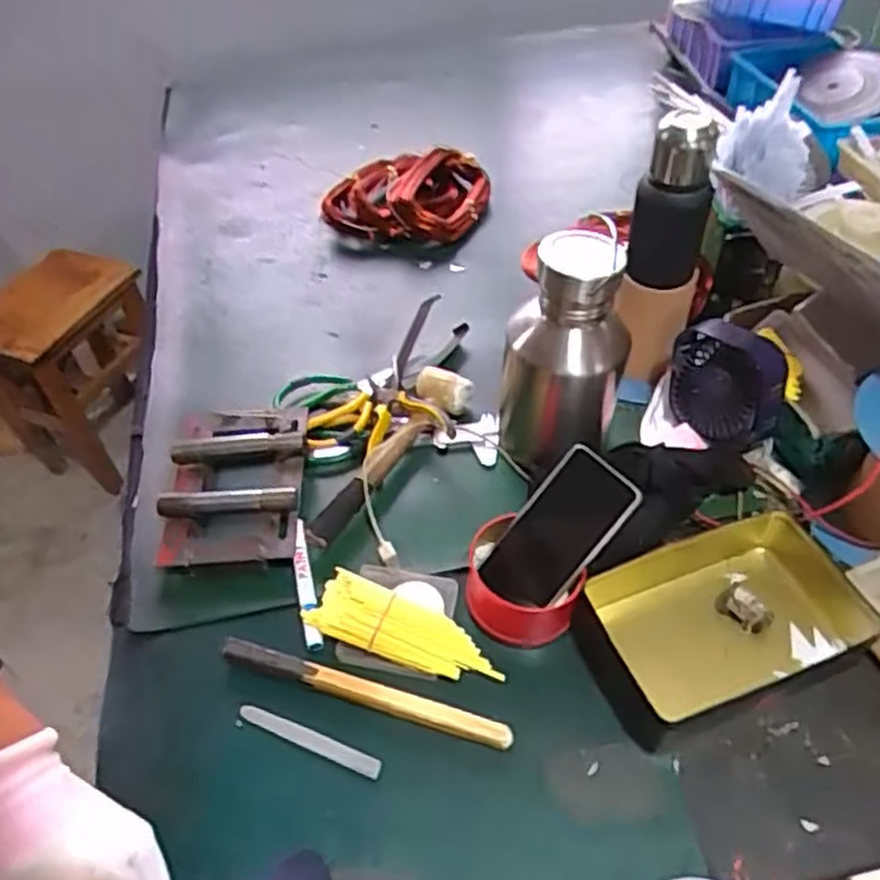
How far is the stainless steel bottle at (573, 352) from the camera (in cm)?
75.5
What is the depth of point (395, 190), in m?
1.08
